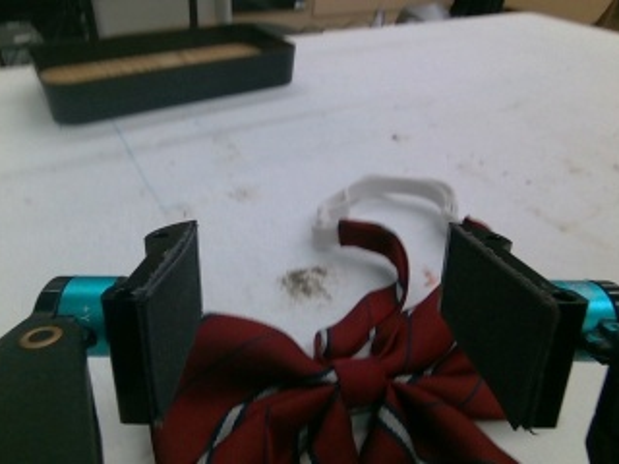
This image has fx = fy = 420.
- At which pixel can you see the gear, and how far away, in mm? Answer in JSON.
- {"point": null, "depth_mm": null}
- Give the pixel coordinates of the white neck strap. Answer in JSON.
- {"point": [397, 190]}
- Find a black tray and give the pixel. Answer in JSON.
- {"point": [161, 82]}
